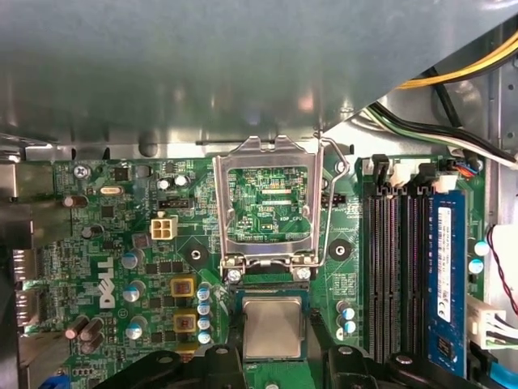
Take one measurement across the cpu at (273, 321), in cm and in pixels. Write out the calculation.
Actual size: about 3.3 cm
Edges: (273, 296), (274, 359)
Apparent size = sqrt((274 - 273)^2 + (359 - 296)^2) = 63 px
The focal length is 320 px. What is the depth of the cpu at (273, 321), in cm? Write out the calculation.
Depth = focal length * actual size / apparent size = 320 * 3.3 / 63 = 16.8 cm
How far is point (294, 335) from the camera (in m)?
0.16
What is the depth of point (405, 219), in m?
0.17
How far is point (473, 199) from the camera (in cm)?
17.2
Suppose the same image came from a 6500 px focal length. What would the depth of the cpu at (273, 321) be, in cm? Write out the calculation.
Depth = focal length * actual size / apparent size = 6500 * 3.3 / 63 = 340.5 cm
